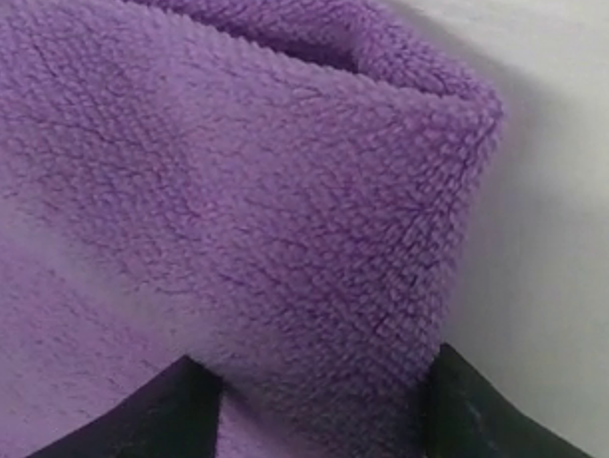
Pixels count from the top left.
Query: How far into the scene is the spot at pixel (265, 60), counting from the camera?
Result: Approximately 121 mm.
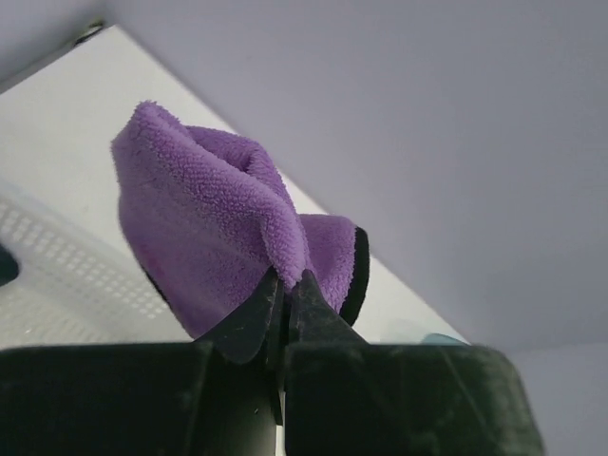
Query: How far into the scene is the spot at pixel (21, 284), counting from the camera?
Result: Approximately 367 mm.
